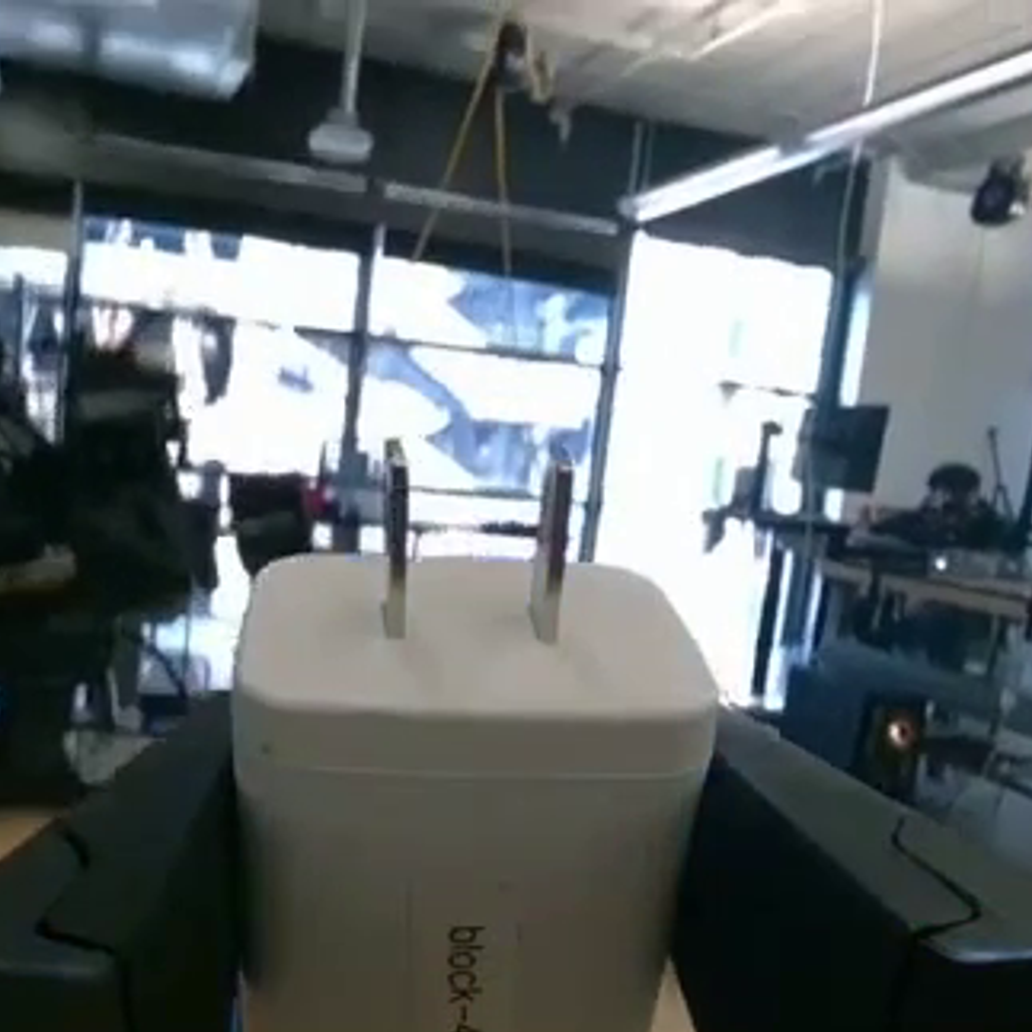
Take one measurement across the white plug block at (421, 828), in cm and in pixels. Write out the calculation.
Actual size ≈ 3.6 cm
Opposite edges: (244, 824), (687, 836)
Apparent size = √((687 - 244)² + (836 - 824)²) = 443 px
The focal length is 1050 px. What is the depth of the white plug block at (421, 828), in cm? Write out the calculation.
Distance = focal length × actual size / apparent size = 1050 × 3.6 / 443 = 8.5 cm
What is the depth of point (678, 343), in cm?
480.2
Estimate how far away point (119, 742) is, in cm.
79.2
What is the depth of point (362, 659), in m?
0.09
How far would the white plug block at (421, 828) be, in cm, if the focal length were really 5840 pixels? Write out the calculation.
Distance = focal length × actual size / apparent size = 5840 × 3.6 / 443 = 47.5 cm
